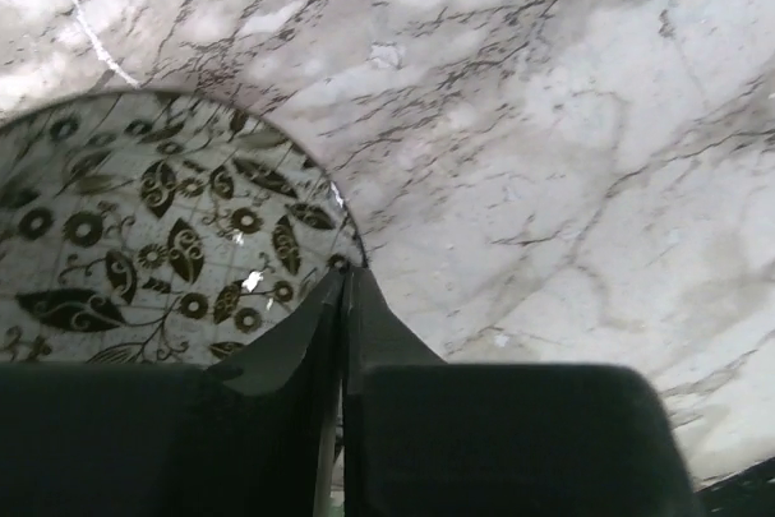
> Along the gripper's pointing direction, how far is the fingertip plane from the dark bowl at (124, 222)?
0.020 m
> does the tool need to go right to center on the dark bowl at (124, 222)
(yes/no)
no
